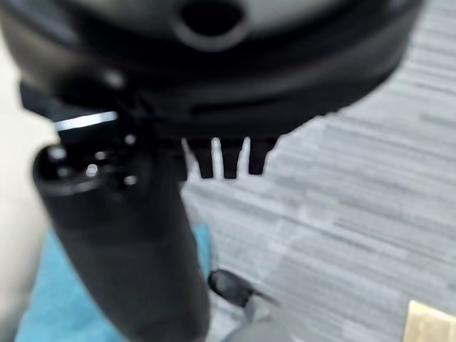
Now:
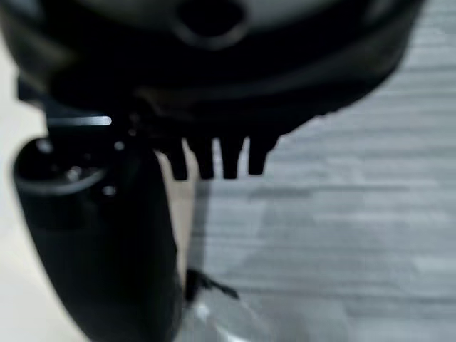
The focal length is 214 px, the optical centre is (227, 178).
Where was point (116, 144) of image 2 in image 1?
on the gripper
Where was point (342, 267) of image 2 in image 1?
[273, 294]
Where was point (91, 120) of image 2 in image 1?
moved
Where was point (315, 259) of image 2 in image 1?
[253, 277]
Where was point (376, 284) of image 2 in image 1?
[297, 321]
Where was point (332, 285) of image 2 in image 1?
[257, 306]
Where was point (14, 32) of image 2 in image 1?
on the gripper
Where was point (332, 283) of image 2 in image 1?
[258, 305]
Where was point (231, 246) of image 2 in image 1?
hidden
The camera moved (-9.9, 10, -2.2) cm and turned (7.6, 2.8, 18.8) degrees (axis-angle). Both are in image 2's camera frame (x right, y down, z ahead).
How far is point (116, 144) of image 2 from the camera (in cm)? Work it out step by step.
In image 1: it moves with the camera, so can't triangulate
Estimated depth ≈ 6.5 cm
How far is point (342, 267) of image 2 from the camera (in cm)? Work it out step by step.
In image 1: (273, 294)
Lens distortion: small
Corrected for the turn = (273, 294) rotated by (-7.6, -2.8, -18.8) degrees = (307, 310)
Shift in y = 310 - 267 = 43 px
Pixels from centre = 310 - 178 = 132 px
Depth = (focal length · move down - pixels from centre · move ahead) / shift = (214 · 10 - 132 · (-2.2)) / 43 = (2140 - (-290.4)) / 43 = 2430.4 / 43 = 56.5 cm
